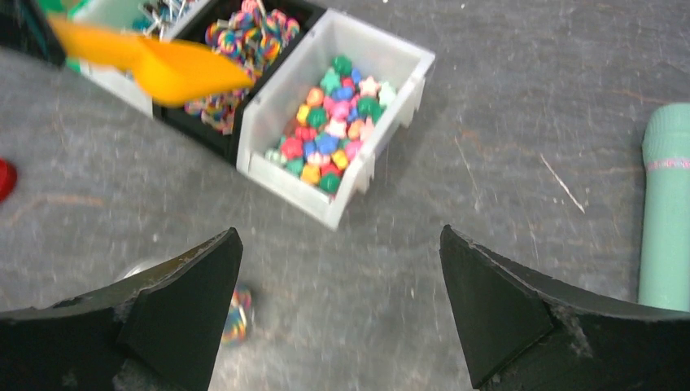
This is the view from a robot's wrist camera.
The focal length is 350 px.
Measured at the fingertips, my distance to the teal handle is 12 inches.
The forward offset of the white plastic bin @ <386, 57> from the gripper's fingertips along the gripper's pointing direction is 10 inches.
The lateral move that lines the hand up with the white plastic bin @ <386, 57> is 2 inches right.
